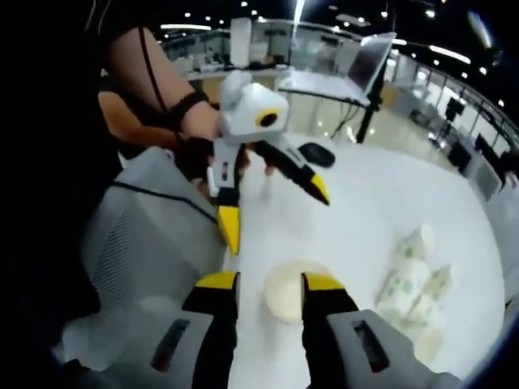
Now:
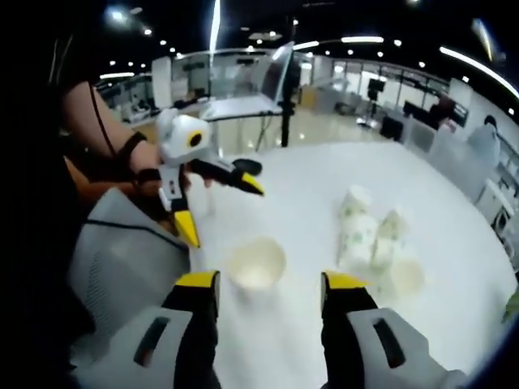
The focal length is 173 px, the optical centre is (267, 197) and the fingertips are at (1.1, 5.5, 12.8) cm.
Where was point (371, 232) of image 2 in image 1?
[420, 284]
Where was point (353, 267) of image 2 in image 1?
[387, 313]
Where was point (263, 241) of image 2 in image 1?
[309, 266]
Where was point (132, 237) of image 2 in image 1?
[168, 207]
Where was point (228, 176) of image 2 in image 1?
[295, 169]
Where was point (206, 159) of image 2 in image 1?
[274, 143]
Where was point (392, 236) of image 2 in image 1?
[433, 294]
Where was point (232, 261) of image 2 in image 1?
[270, 277]
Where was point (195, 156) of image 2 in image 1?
[263, 138]
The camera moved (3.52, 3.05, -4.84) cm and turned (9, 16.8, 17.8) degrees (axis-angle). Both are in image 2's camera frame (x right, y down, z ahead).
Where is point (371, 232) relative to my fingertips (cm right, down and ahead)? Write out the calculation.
Same point in image 1: (420, 284)
Lens distortion: too large to triangulate
Depth ≈ 24.6 cm
Right of the camera ≈ 17.2 cm
Down from the camera ≈ 6.0 cm
From the fingertips = (right, down, depth) − fingertips = (17.2, 6.0, 24.6) − (1.1, 5.5, 12.8) = (16.1, 0.5, 11.8) cm
Between the fingers? no
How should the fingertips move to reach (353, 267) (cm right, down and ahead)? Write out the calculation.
Same point in image 1: (387, 313)
Lens distortion: too large to triangulate
Depth ≈ 24.5 cm
Right of the camera ≈ 14.2 cm
Down from the camera ≈ 11.8 cm
From the fingertips = (right, down, depth) − fingertips = (14.2, 11.8, 24.5) − (1.1, 5.5, 12.8) = (13.1, 6.3, 11.7) cm
Between the fingers? no
